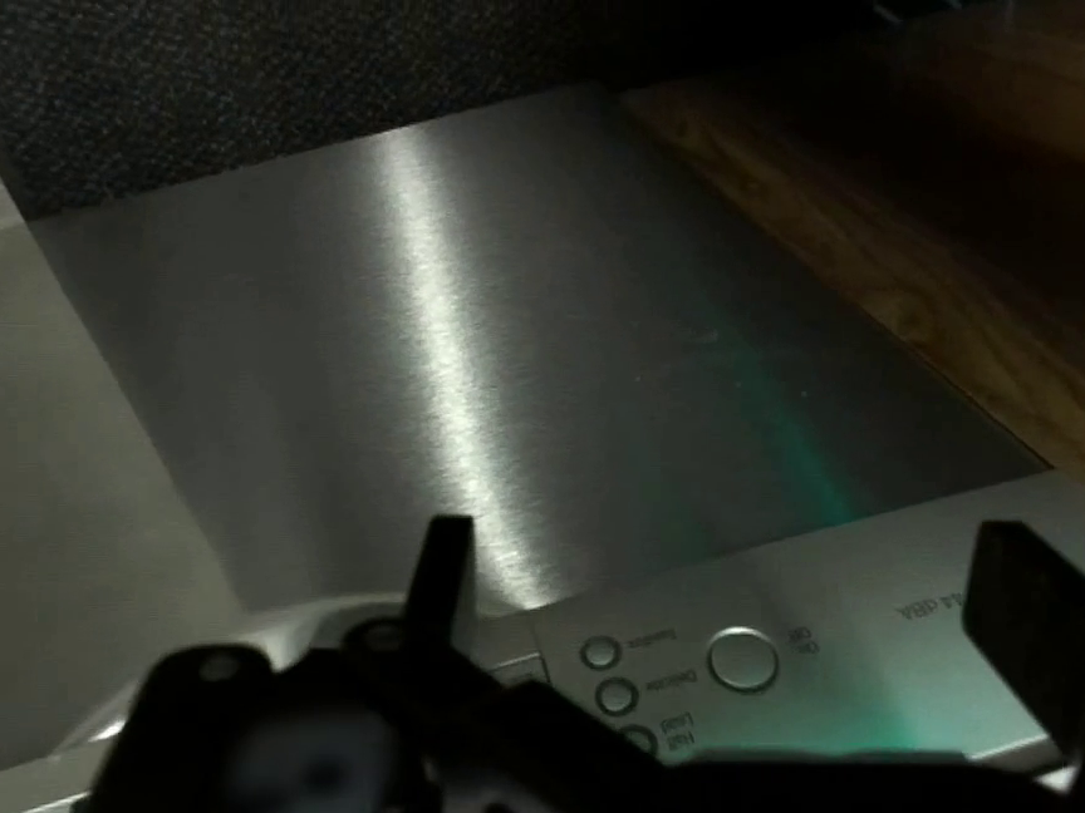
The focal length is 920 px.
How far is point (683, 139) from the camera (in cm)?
72.0
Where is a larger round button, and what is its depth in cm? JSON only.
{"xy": [744, 663], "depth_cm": 28.5}
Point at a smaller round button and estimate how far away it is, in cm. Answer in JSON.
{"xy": [615, 694], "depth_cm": 28.3}
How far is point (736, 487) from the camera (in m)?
0.363
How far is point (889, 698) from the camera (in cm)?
27.0
